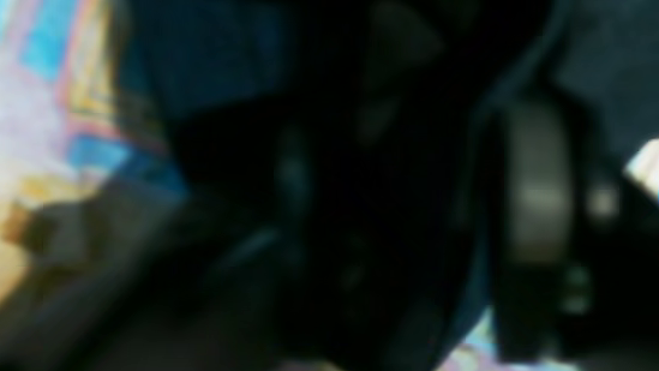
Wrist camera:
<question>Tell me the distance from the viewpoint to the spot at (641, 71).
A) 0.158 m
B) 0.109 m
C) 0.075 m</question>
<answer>B</answer>
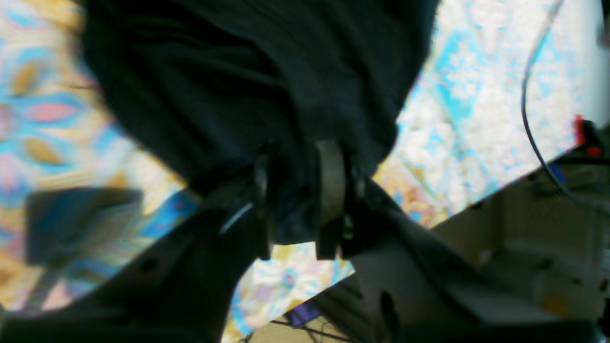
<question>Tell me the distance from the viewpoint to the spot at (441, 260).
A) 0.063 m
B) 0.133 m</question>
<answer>A</answer>
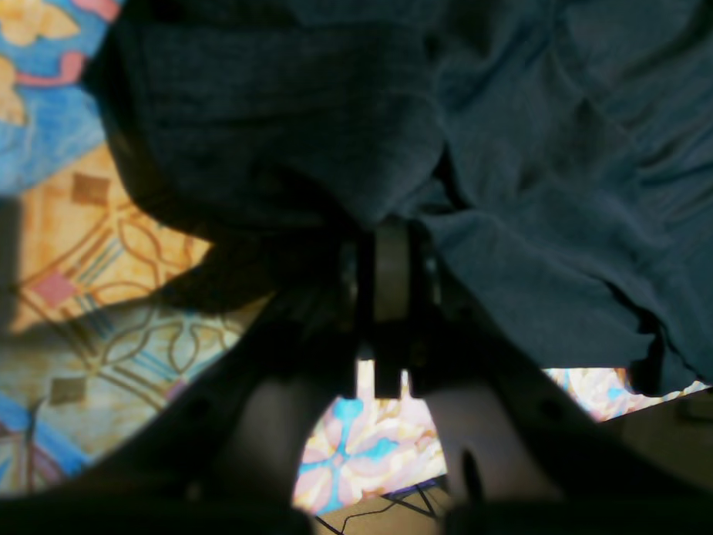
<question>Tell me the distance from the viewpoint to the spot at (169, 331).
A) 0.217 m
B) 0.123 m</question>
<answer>B</answer>
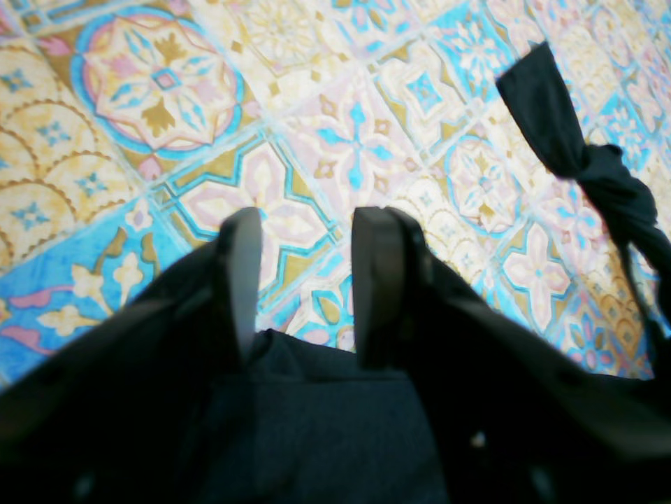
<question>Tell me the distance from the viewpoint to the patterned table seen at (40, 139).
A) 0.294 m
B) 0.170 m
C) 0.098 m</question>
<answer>B</answer>
